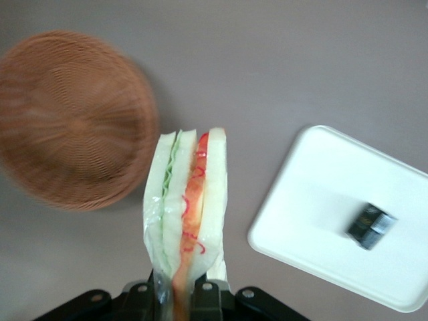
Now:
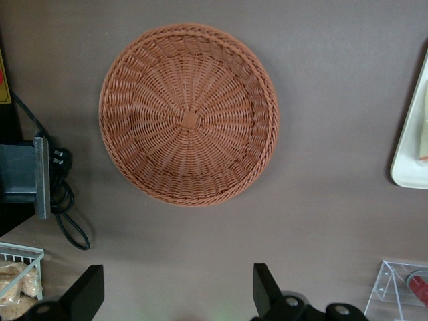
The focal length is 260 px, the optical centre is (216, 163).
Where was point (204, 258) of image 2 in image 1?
[58, 265]
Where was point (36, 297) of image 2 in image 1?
out of view
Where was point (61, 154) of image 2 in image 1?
out of view
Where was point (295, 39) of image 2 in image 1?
[193, 88]
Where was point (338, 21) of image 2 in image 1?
[233, 86]
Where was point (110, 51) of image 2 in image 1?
[21, 35]
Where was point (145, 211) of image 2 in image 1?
[10, 199]
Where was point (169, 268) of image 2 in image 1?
[18, 266]
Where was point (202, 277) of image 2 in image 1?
[50, 285]
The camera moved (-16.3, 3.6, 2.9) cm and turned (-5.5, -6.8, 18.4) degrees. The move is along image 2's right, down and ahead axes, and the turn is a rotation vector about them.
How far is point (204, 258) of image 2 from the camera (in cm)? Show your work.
In image 1: (58, 265)
Lens distortion: small
Corrected for the turn = (58, 265) rotated by (5.5, 6.8, -18.4) degrees = (134, 268)
Parallax in x = 134 - 204 = -70 px
Pixels from centre = 134 - 216 = -82 px
Depth = (focal length * move right - pixels from centre * move ahead) / parallax = (260 * (-16.3) - (-82) * 2.9) / (-70) = (-4238 - (-237.8)) / (-70) = -4000.2 / (-70) = 57.1 cm
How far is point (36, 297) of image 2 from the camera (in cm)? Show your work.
In image 1: out of view, so can't triangulate
Depth: about 59.1 cm
